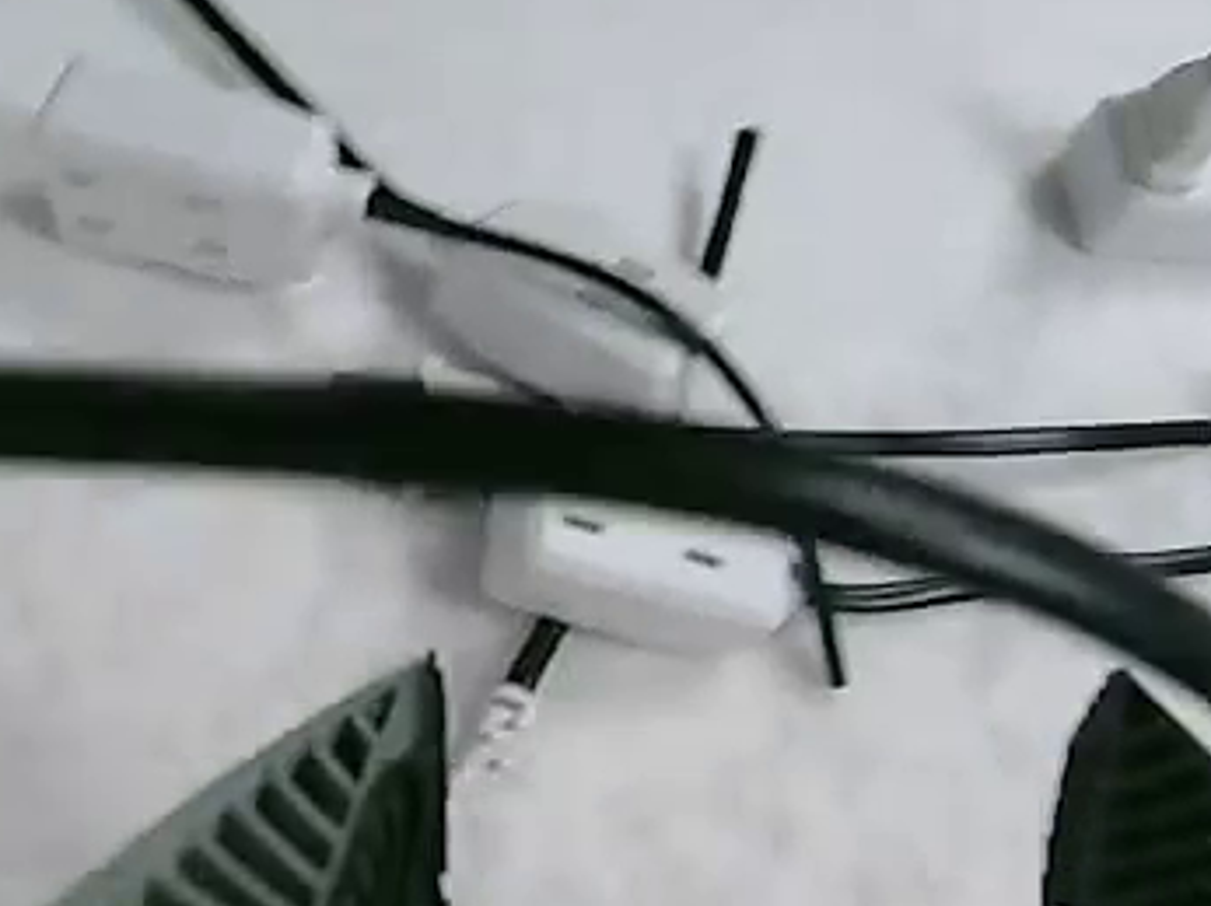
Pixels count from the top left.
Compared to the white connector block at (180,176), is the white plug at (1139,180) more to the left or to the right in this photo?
right
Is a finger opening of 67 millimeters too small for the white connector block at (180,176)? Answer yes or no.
no
